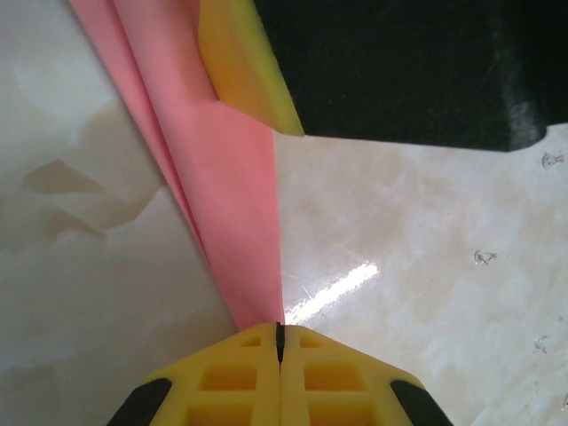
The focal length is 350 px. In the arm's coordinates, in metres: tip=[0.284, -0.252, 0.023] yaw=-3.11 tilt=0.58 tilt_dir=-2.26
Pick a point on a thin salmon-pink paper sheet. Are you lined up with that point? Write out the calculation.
Thin salmon-pink paper sheet: pixel (214, 153)
Spot straight below the gripper: (268, 331)
Offset right in the image ≈ -0.016 m
Offset up in the image ≈ 0.051 m
Image right, in the arm's axes = (cos(yaw), sin(yaw)) = (cos(-3.11), sin(-3.11)) = (-1.000, -0.032)
Image up, in the arm's axes = (-sin(yaw), cos(yaw)) = (0.032, -1.000)
Move = offset right · image right + offset up · image up = -0.016 · (-1.000, -0.032) + 0.051 · (0.032, -1.000) = (0.018, -0.050) m
New position = tip + move = (0.284, -0.252) + (0.018, -0.050) = (0.302, -0.302) m
Length of the move = √(0.018² + (-0.050)²) = 0.053 m
Lined up (within 0.02 m)? 0.053 ≥ 0.02, so no
